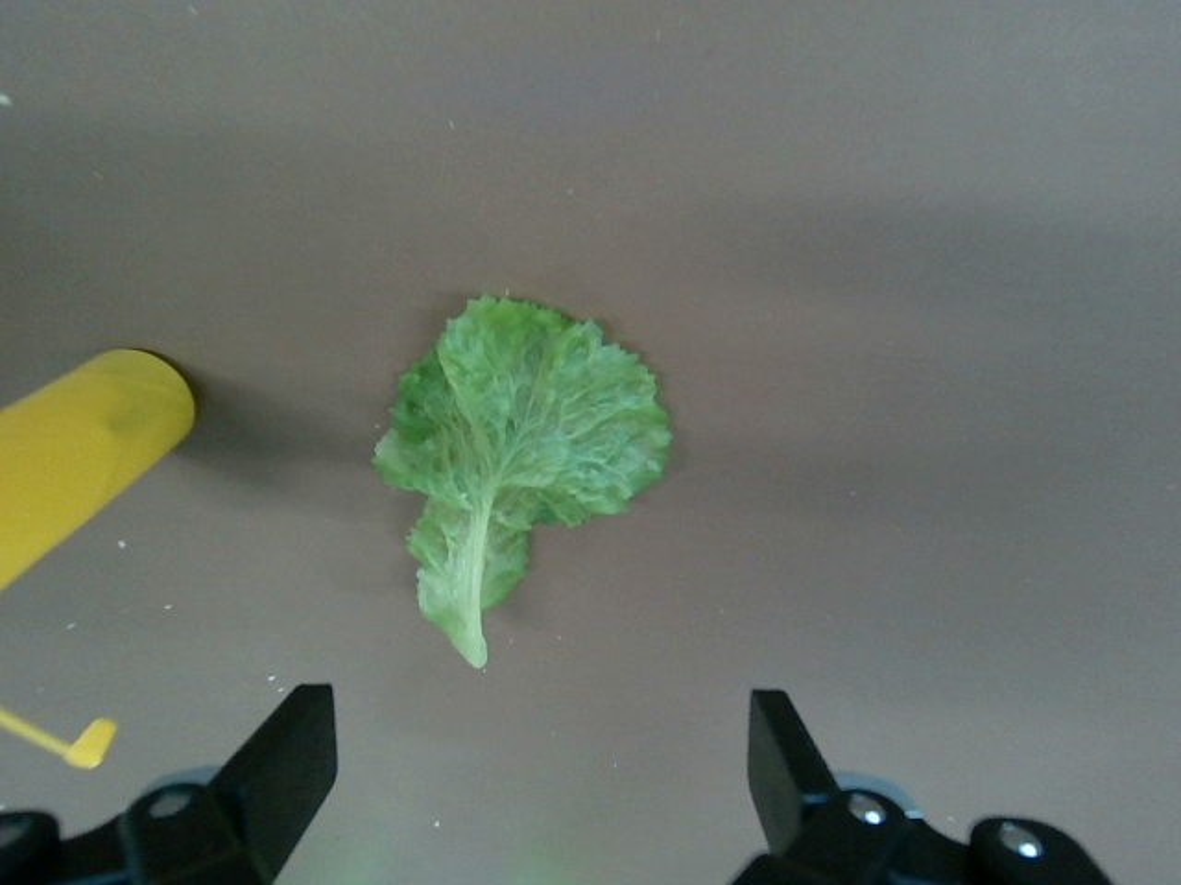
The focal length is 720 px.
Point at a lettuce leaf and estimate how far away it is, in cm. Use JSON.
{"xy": [526, 423], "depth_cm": 29.3}
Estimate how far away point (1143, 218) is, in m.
0.265
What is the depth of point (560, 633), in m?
0.371
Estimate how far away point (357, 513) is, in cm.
34.0
